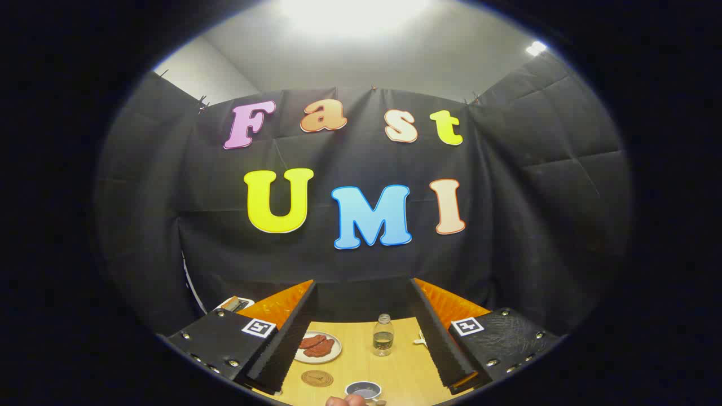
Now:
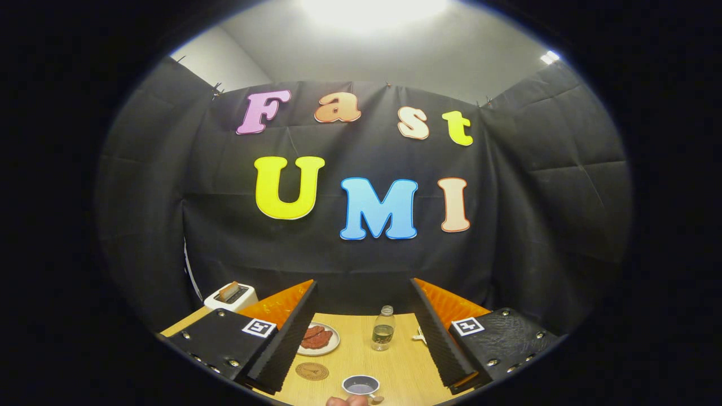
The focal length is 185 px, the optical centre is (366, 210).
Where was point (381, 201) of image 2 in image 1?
[373, 208]
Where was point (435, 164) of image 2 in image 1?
[426, 167]
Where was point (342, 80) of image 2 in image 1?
[326, 86]
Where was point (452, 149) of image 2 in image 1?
[442, 149]
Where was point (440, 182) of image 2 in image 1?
[431, 185]
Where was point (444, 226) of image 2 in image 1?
[439, 229]
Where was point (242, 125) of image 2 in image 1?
[229, 139]
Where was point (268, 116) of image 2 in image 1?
[254, 129]
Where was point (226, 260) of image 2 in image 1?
[225, 275]
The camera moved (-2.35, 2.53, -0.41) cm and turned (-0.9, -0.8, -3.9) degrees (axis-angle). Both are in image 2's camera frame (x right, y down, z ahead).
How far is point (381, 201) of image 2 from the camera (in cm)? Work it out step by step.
Match in image 1: (373, 208)
Lens distortion: small
Without the rotation = (373, 208) rotated by (0.9, 0.8, 3.9) degrees = (376, 206)
Shift in x = 376 - 381 = -5 px, too small to triangulate
Estimated depth: about 78.8 cm
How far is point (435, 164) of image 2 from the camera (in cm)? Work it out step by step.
Match in image 1: (426, 167)
Lens distortion: too large to triangulate
Estimated depth: about 83.1 cm
